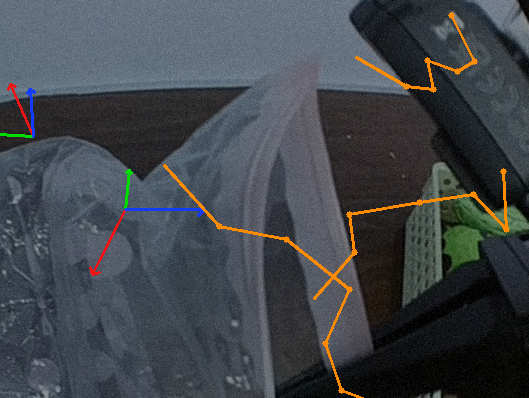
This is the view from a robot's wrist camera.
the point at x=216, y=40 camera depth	540 millimetres
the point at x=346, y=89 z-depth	630 millimetres
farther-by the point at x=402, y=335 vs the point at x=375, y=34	35 millimetres
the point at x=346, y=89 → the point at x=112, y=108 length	323 millimetres
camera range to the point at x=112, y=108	493 millimetres
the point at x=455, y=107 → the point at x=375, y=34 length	21 millimetres
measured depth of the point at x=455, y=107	80 millimetres
